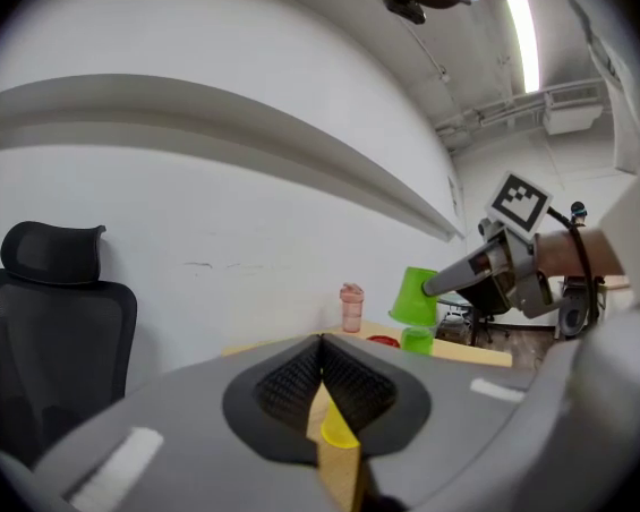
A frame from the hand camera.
**Is it the spot at pixel (415, 224) or the spot at pixel (334, 111) that's farther from the camera? Tell me briefly.**
The farther one is the spot at pixel (415, 224).

**Between the spot at pixel (467, 192) and the spot at pixel (210, 121), which is further from where the shot was taken? Tell me briefly.**
The spot at pixel (467, 192).

**How far does the spot at pixel (261, 206) lie from the point of view of this shot? Tell me briefly.**
It's about 56.8 centimeters away.

**From this vantage point, how far off is the spot at pixel (373, 158)? Tell me briefly.**
Its depth is about 73.0 centimeters.

**What depth does the camera see the spot at pixel (295, 159) at? Tell me briefly.**
The camera is 66.2 centimeters from the spot at pixel (295, 159).

**Between the spot at pixel (210, 121) and the spot at pixel (415, 224), what's the distance? Tell me briefly.**
Roughly 150.8 centimeters.

